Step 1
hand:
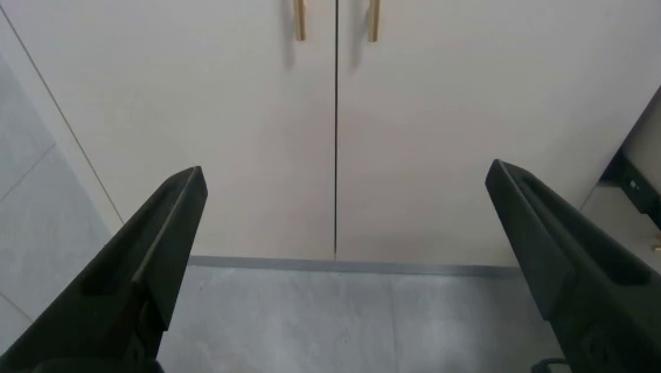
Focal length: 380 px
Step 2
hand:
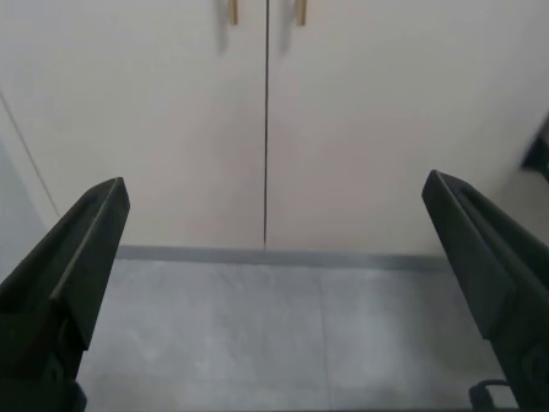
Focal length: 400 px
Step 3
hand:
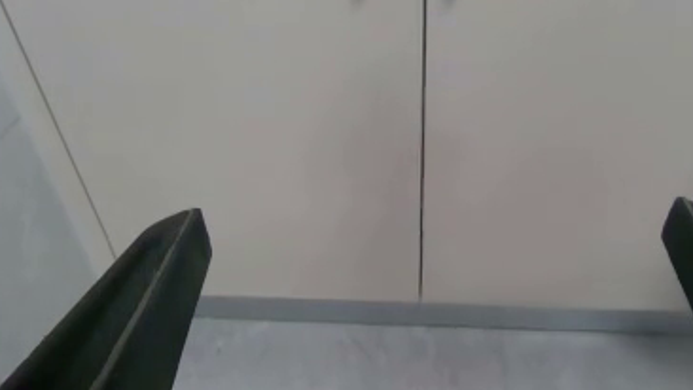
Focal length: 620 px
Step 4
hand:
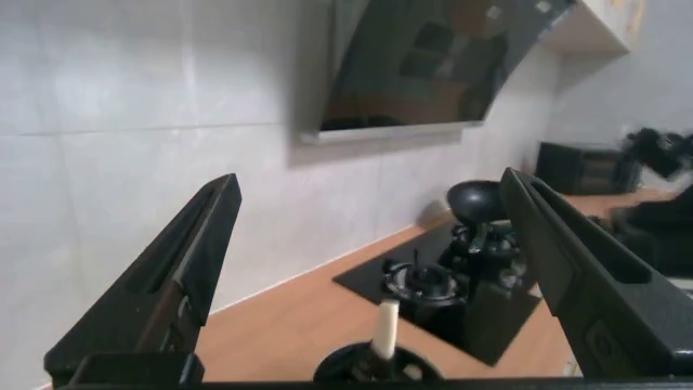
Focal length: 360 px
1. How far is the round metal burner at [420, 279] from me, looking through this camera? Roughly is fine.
37 in
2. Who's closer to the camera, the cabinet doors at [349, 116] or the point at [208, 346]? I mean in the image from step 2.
The cabinet doors at [349, 116]
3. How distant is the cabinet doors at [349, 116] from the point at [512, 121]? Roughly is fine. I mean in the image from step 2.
10 in
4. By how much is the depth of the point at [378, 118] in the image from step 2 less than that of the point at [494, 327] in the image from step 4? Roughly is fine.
7 in
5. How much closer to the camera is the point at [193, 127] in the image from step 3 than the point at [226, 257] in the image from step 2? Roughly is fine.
10 in
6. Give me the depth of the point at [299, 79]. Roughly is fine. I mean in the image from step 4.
33 in
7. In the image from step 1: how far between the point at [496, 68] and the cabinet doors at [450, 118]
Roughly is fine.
4 in
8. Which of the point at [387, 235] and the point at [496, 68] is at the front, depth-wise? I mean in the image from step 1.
The point at [496, 68]
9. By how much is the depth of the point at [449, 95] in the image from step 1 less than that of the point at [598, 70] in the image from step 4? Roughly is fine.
51 in
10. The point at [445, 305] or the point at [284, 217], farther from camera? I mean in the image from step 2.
The point at [445, 305]
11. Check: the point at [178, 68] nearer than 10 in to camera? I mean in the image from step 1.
No
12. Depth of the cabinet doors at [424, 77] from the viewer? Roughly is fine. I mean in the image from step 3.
26 in
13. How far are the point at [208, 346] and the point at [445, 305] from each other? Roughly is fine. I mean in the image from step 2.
21 in
